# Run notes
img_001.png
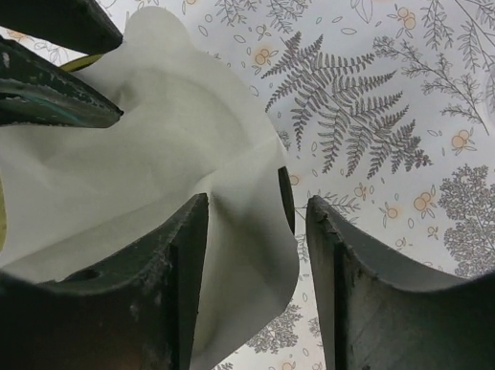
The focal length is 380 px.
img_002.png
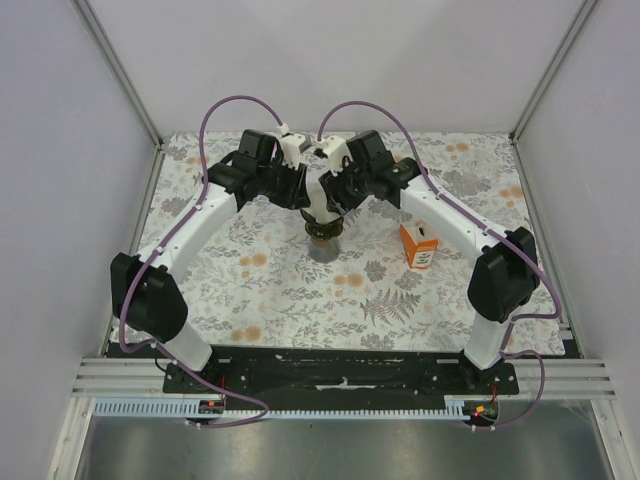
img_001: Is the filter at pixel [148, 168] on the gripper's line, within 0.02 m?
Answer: no
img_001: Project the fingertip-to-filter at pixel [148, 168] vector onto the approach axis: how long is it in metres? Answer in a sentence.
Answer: Along the tool axis, the filter at pixel [148, 168] sits beyond the tool tip by 0.010 m.
